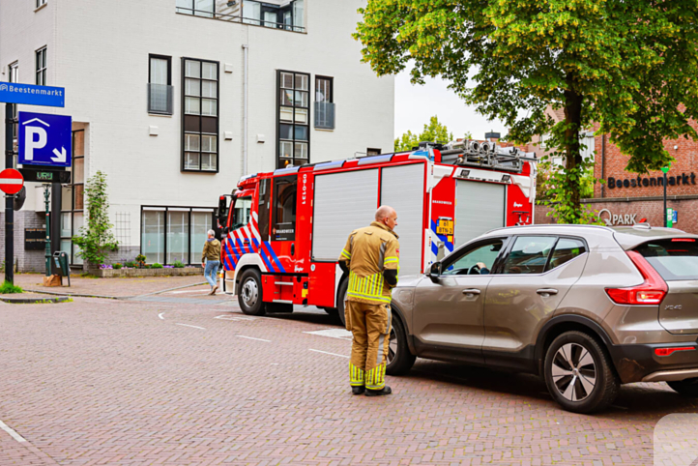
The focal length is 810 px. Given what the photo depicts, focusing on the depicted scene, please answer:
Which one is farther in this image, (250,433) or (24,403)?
(24,403)

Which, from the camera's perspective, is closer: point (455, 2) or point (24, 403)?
point (24, 403)

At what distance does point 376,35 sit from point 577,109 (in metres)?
4.89

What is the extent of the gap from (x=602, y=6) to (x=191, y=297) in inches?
489

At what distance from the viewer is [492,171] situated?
42.1 feet

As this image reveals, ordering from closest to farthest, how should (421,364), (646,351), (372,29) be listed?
(646,351)
(421,364)
(372,29)

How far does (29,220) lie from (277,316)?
2050cm

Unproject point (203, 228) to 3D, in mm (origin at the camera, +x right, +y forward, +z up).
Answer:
(-5847, 32722, 172)

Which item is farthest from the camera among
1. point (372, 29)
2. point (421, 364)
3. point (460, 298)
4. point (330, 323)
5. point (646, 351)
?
point (372, 29)

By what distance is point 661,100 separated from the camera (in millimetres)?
16865

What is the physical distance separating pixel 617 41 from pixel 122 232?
21.0m

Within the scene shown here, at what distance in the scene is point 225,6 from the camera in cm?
3723

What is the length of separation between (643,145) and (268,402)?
12.3m

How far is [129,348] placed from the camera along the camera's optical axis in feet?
37.2

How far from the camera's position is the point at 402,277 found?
30.4 feet

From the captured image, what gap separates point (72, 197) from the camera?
31.7 metres

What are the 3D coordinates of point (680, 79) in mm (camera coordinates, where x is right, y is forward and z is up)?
(6865, 16500, 3177)

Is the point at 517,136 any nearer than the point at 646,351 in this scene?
No

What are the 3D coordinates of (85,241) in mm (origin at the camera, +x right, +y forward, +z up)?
(-9380, 29132, -297)

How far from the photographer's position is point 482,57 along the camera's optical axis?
1771 centimetres

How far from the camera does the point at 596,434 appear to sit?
254 inches

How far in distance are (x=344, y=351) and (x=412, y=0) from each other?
9334mm

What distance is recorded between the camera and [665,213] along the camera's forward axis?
3001 cm
